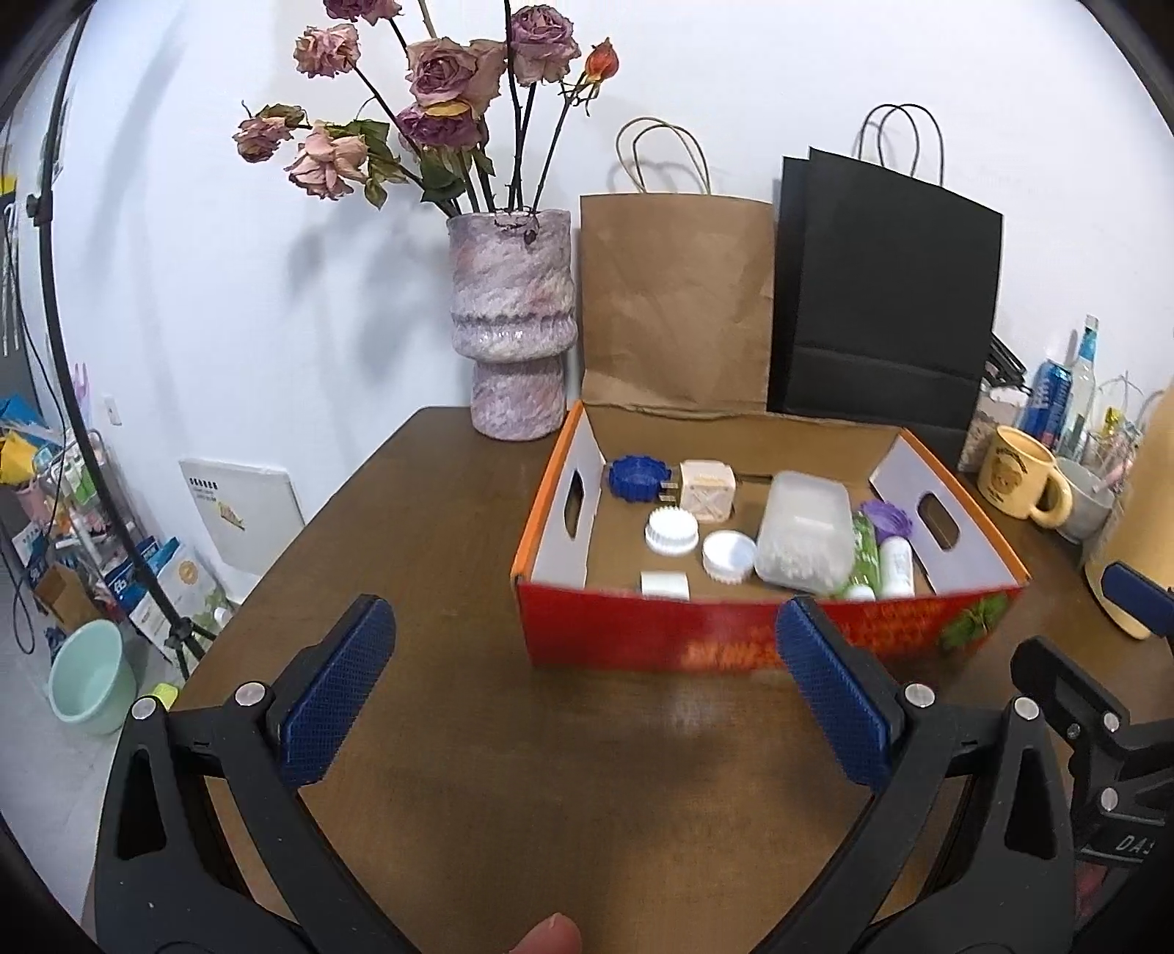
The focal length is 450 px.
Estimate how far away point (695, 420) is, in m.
0.391
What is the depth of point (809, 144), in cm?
35.9
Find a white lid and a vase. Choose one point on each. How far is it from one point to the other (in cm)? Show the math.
White lid: pixel (670, 534), depth ≈ 32.0 cm
Vase: pixel (515, 326), depth ≈ 40.3 cm
Gap in the image plane ≈ 21.9 cm
Depth gap = 40.3 - 32.0 = 8.3 cm
Distance = √(gap in the image plane² + depth gap²) = √(21.9² + 8.3²) = 23.4 cm
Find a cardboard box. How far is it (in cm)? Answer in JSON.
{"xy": [580, 558], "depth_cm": 30.0}
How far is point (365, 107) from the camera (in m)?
0.385
